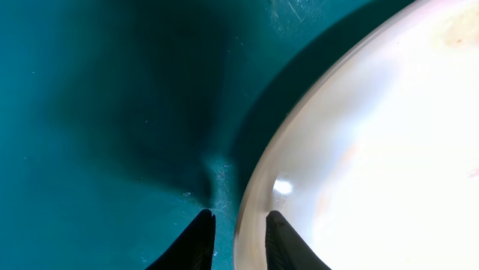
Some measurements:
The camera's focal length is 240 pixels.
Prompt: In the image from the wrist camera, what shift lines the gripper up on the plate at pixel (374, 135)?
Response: 5.1 cm to the right, 3.2 cm up

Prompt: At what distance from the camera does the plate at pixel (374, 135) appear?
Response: approximately 9.2 cm

